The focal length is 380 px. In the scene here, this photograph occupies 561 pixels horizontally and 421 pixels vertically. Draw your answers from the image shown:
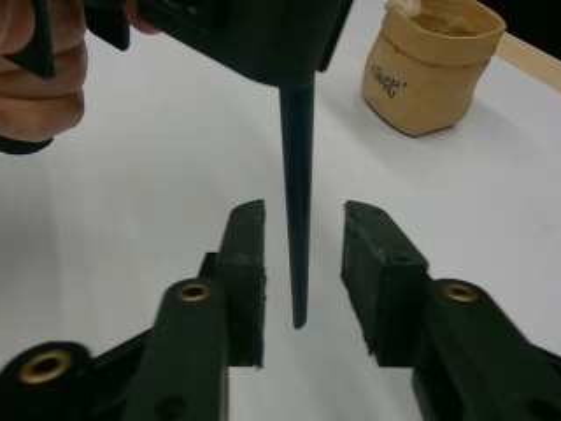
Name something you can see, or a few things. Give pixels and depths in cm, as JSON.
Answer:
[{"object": "tan pouch", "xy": [432, 65], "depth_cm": 24.5}]

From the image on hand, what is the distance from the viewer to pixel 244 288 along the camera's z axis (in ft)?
0.242

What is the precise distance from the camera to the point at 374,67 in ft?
0.932

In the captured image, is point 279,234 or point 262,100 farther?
point 262,100

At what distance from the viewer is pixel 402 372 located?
0.170 metres

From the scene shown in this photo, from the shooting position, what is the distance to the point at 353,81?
13.27 inches

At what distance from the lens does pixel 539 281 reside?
8.09 inches

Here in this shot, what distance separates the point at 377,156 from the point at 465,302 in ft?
0.683

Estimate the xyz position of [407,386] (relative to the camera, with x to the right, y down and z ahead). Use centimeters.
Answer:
(5.5, 7.6, 16.6)

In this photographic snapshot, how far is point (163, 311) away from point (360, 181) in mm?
204

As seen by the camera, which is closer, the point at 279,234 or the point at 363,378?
the point at 363,378

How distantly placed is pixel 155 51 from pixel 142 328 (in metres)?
0.279

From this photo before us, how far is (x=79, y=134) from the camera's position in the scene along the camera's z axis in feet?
0.891

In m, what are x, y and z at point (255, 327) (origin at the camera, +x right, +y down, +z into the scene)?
(-0.005, 0.023, 0.075)

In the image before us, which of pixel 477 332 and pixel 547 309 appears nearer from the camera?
pixel 477 332

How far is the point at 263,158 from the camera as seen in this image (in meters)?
0.262

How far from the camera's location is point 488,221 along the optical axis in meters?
0.233

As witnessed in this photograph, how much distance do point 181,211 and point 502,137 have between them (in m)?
0.243
